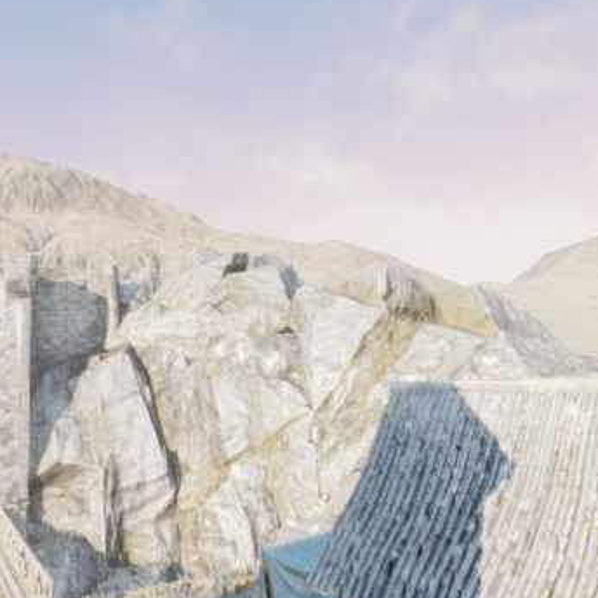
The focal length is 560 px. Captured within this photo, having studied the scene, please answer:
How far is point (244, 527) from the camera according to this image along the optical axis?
1196 inches

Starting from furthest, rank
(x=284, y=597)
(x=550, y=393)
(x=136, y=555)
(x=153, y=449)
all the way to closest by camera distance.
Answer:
(x=153, y=449) → (x=136, y=555) → (x=284, y=597) → (x=550, y=393)

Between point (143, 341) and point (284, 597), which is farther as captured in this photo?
point (143, 341)

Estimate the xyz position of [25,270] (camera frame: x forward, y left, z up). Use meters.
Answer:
(32.99, 17.32, 1.83)

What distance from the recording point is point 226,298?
40.7m

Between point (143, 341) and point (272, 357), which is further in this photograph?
point (143, 341)

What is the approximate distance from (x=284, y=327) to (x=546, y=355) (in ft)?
50.1

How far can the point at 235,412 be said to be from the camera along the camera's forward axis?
33.6 m

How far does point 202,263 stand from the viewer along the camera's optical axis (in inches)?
1840

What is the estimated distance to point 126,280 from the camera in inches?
1672

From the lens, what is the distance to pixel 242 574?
20334mm

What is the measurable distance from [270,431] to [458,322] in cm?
1451

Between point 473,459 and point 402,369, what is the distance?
23.2m

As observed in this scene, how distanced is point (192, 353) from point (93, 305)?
26.5 ft

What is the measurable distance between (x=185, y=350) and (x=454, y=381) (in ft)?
98.4

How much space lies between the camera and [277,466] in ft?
104

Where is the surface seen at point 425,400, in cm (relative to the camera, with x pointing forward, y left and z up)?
(1087, -218, -175)

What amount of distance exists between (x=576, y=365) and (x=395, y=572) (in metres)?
28.9

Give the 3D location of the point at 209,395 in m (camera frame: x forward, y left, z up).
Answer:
(34.97, 5.77, -5.75)

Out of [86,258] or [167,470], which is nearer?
[167,470]

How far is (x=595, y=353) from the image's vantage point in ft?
238

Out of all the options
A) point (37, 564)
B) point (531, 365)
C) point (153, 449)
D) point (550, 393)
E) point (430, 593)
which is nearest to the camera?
point (430, 593)

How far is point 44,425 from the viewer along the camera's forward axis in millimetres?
34478
